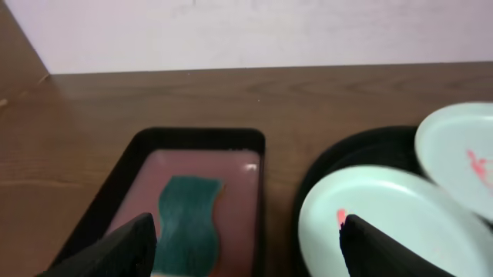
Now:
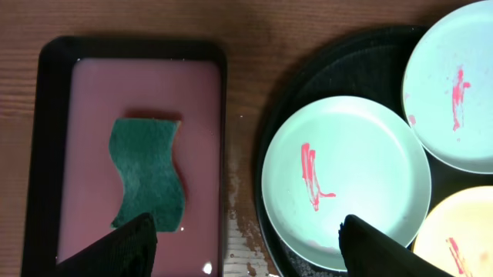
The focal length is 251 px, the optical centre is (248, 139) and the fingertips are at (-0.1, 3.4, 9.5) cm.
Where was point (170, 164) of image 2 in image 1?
[209, 217]
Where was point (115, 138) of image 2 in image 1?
[167, 190]
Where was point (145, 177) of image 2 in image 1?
[185, 220]
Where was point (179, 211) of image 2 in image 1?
[211, 257]
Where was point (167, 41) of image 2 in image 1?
[222, 130]
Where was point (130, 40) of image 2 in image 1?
[197, 129]
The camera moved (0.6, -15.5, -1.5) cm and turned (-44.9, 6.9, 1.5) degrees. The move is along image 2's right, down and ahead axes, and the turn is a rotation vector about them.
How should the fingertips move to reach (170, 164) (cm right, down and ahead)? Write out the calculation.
Match in image 1: (209, 217)
Lens distortion: small
With the camera's turn undone = (209, 217) rotated by (44.9, -6.9, -1.5) degrees = (171, 8)
Disparity in y = 8 - 164 = -156 px
Pixels from centre = 8 - 139 = -131 px
Depth = (focal length · move down - pixels from centre · move ahead) / disparity = (251 · (-15.5) - (-131) · (-1.5)) / (-156) = (-3890.5 - 196.5) / (-156) = -4087 / (-156) = 26.2 cm
Right of the camera = (x - centre x) · depth / focal length = (170 - 248) · 26.2 / 251 = -8.1 cm
Down from the camera = (y - centre y) · depth / focal length = (164 - 139) · 26.2 / 251 = 2.6 cm
From the fingertips = (right, down, depth) - fingertips = (-8.1, 2.6, 26.2) - (-0.1, 3.4, 9.5) = (-8.0, -0.8, 16.7) cm
Would the fingertips close on that exact spot? no
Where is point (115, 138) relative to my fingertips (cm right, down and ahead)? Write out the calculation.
Match in image 1: (167, 190)
Lens distortion: small
With the camera's turn undone = (167, 190) rotated by (44.9, -6.9, -1.5) degrees = (111, -27)
Disparity in y = -27 - 138 = -165 px
Pixels from centre = -27 - 139 = -166 px
Depth = (focal length · move down - pixels from centre · move ahead) / disparity = (251 · (-15.5) - (-166) · (-1.5)) / (-165) = (-3890.5 - 249) / (-165) = -4139.5 / (-165) = 25.1 cm
Right of the camera = (x - centre x) · depth / focal length = (115 - 248) · 25.1 / 251 = -13.3 cm
Down from the camera = (y - centre y) · depth / focal length = (138 - 139) · 25.1 / 251 = -0.1 cm
From the fingertips = (right, down, depth) - fingertips = (-13.3, -0.1, 25.1) - (-0.1, 3.4, 9.5) = (-13.2, -3.5, 15.6) cm
Would the fingertips close on that exact spot? no
